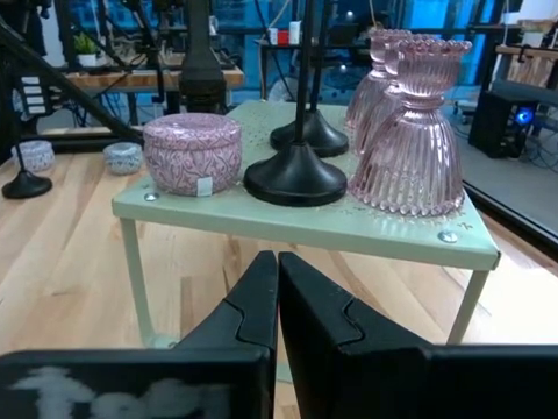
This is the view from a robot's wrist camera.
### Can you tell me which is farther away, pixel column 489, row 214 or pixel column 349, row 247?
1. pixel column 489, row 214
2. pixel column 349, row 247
1

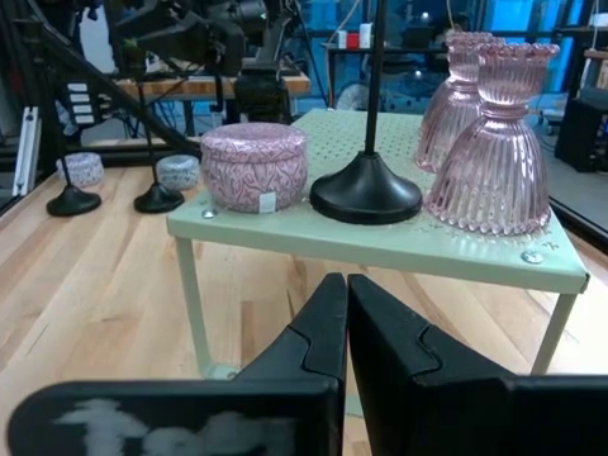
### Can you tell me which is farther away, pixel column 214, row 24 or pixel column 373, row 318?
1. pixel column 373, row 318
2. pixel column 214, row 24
2

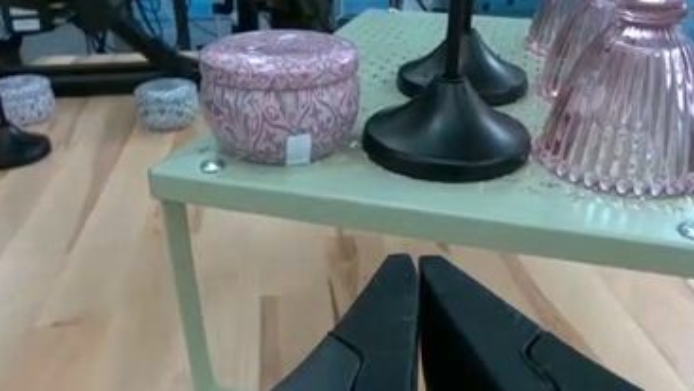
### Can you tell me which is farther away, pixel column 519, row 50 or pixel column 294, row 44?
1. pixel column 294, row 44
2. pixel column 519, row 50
2

